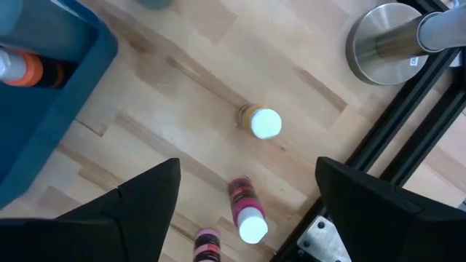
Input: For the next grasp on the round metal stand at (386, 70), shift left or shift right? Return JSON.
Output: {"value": "right"}
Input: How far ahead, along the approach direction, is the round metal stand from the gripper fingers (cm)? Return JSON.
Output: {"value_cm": 20.4}
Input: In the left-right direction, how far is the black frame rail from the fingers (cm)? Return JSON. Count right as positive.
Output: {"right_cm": 27.0}
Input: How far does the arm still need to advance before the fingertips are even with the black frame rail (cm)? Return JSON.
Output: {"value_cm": 19.9}
